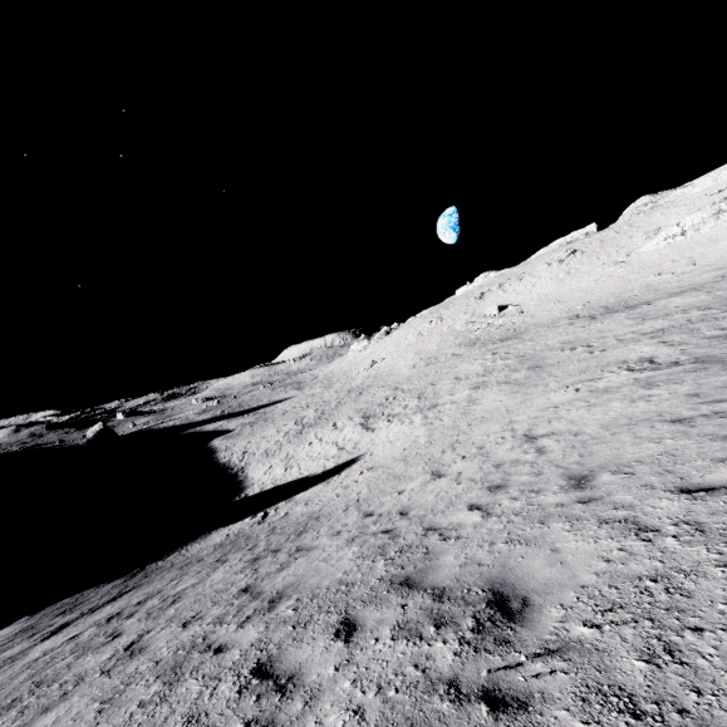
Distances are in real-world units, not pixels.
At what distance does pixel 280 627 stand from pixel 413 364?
4789 centimetres

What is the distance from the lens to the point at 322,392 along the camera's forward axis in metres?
65.0

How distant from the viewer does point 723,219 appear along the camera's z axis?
136ft

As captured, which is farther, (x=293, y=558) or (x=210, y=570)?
(x=210, y=570)

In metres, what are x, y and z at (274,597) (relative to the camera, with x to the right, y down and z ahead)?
(-1.60, 4.15, 7.19)

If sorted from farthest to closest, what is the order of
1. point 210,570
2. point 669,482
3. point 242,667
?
point 210,570
point 669,482
point 242,667

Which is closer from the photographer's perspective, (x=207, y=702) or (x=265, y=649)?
(x=207, y=702)

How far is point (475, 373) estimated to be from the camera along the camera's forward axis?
1287 inches

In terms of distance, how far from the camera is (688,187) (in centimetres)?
5650

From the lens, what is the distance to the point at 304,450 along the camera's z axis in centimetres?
3316

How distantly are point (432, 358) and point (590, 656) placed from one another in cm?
4869

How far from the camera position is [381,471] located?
18526 millimetres

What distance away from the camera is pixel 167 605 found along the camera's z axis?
928 centimetres

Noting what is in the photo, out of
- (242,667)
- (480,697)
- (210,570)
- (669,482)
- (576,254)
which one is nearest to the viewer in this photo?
(480,697)

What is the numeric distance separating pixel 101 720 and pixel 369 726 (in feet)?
12.2

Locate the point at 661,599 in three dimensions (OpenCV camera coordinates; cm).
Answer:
(260, 207, 366)

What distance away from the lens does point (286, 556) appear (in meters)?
10.2

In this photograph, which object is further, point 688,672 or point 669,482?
point 669,482

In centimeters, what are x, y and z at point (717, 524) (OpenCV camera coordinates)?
(380, 173, 448)

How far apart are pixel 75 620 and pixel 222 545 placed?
5.62 m

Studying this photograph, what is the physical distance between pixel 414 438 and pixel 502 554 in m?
17.3

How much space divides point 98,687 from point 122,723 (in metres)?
1.82

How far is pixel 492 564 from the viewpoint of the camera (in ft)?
18.1
